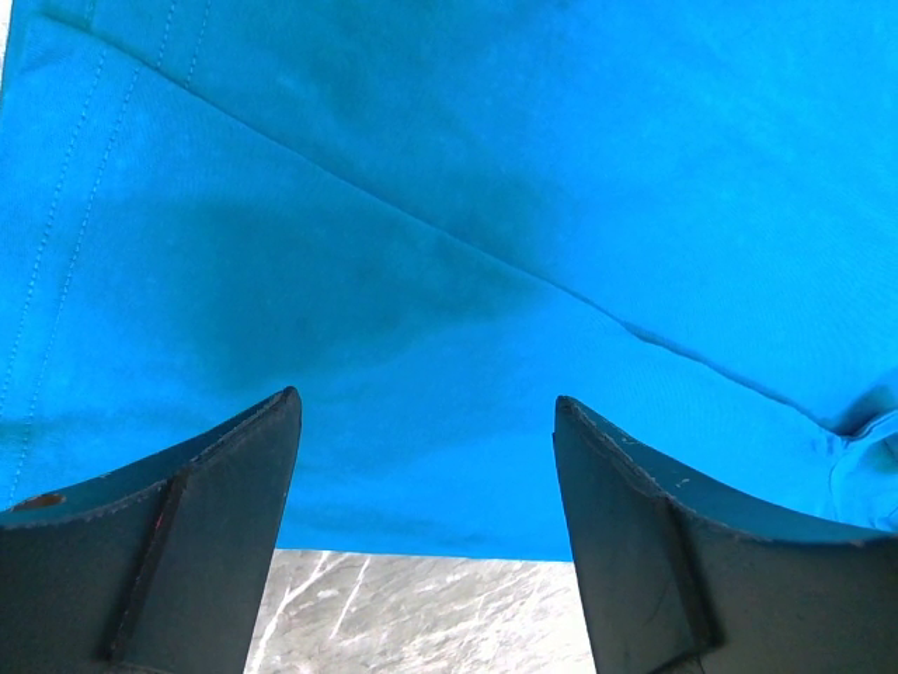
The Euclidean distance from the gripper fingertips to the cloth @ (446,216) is six centimetres.
